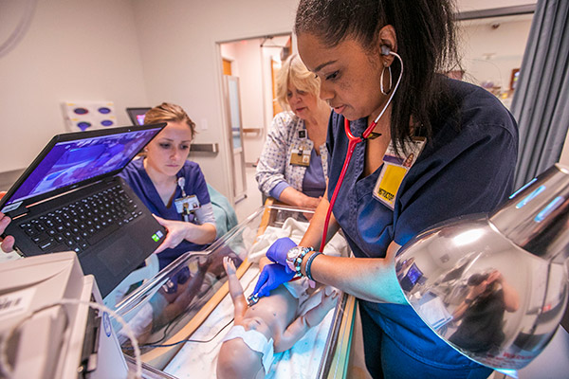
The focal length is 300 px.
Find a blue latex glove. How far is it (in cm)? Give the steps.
Location: (271, 279)
Opposite edges: (253, 293), (284, 268)
Apparent size = √((284 − 253)² + (293 − 268)²) = 40 px
True size ≈ 10.4 cm
Distance from the camera = focal length × true size / apparent size = 300 × 10.4 / 40 = 78.0 cm
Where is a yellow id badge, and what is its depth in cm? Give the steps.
Location: (389, 184)
Opposite edges: (383, 203), (394, 165)
Apparent size = √((394 − 383)² + (203 − 165)²) = 40 px
True size ≈ 7.3 cm
Distance from the camera = focal length × true size / apparent size = 300 × 7.3 / 40 = 54.8 cm
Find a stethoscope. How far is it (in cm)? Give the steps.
Location: (356, 142)
Opposite edges: (318, 250), (395, 53)
Apparent size = √((395 − 318)² + (250 − 53)²) = 212 px
True size ≈ 43.2 cm
Distance from the camera = focal length × true size / apparent size = 300 × 43.2 / 212 = 61.1 cm
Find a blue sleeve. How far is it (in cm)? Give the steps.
Location: (457, 179)
Opposite edges: (394, 230), (517, 135)
Apparent size = √((517 − 394)² + (230 − 135)²) = 155 px
True size ≈ 23.0 cm
Distance from the camera = focal length × true size / apparent size = 300 × 23.0 / 155 = 44.5 cm
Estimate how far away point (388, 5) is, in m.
0.45
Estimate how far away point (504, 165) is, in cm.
43.3
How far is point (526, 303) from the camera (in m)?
0.28
